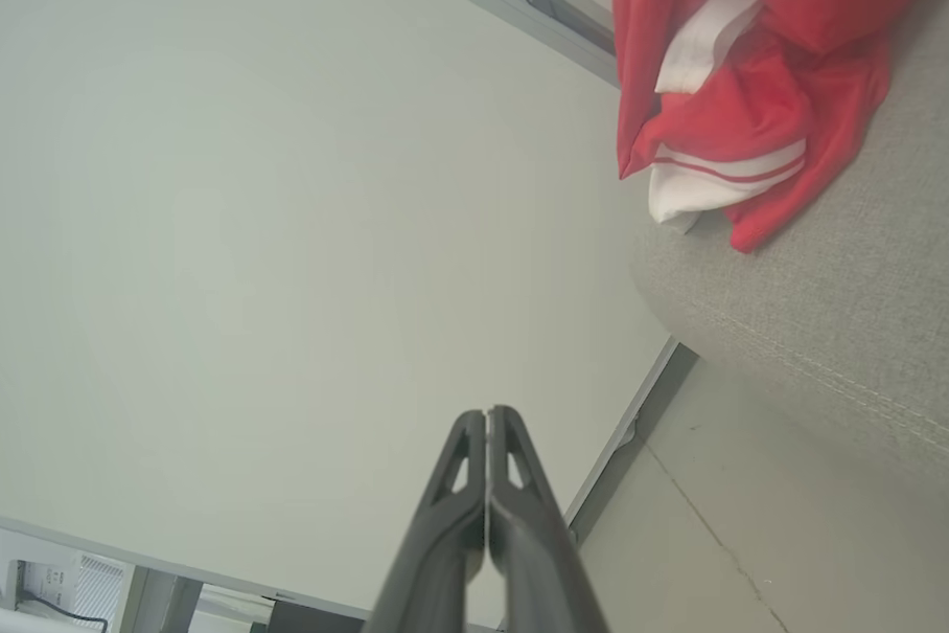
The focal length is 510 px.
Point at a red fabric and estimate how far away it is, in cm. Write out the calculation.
Location: (797, 87)
Edges: (620, 106), (877, 106)
Size in pixels = 877 - 620 = 257 px
Physical size ~ 13.1 cm
Depth = focal length * physical size / size in pixels = 510 * 13.1 / 257 = 26.0 cm
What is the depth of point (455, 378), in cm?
82.3
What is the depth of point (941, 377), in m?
0.190
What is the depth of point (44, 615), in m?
1.101
